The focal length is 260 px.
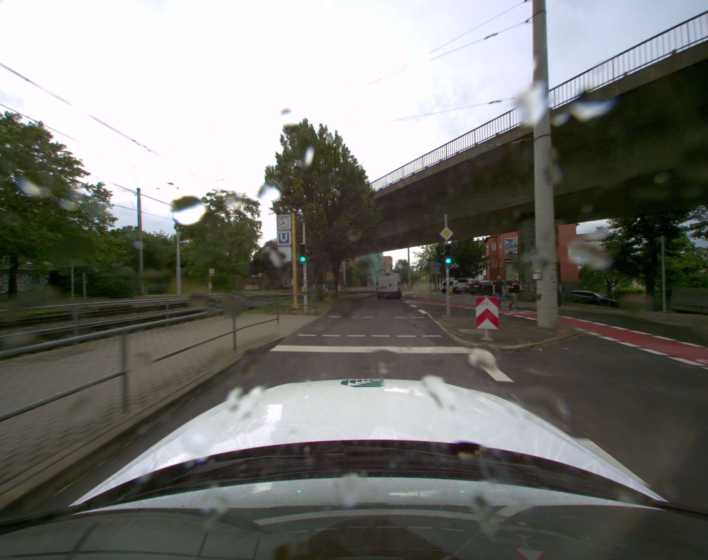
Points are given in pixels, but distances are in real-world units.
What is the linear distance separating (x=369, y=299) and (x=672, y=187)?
64.2ft

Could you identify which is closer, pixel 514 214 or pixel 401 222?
pixel 514 214

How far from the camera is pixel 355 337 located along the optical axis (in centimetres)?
730

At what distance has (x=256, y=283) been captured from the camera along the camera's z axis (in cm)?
6256

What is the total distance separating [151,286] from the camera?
39994mm

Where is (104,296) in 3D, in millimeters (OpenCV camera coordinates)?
(-23575, 1619, 24512)

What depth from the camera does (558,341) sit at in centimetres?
690

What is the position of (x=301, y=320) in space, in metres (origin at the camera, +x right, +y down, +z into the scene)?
(-2.17, 1.58, 10.01)

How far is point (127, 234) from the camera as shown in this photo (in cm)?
3972

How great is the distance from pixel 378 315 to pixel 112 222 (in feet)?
104

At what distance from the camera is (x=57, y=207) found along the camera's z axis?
68.4 ft

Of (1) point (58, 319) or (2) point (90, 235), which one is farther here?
(2) point (90, 235)

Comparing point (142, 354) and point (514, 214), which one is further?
point (514, 214)

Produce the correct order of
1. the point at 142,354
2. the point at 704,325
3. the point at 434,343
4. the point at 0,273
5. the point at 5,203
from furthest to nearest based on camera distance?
the point at 0,273 → the point at 5,203 → the point at 704,325 → the point at 434,343 → the point at 142,354

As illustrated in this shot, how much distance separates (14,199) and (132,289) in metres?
9.76

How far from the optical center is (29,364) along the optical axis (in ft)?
14.8

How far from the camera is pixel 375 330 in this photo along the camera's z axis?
8031 mm

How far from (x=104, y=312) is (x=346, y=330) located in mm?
14050

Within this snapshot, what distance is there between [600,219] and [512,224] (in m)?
6.23

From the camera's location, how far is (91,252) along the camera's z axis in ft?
77.5

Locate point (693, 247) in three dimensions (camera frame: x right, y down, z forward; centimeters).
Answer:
(6542, -602, 5188)

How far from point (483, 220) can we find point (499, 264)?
23.3 meters

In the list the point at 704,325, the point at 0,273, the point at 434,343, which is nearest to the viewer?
the point at 434,343
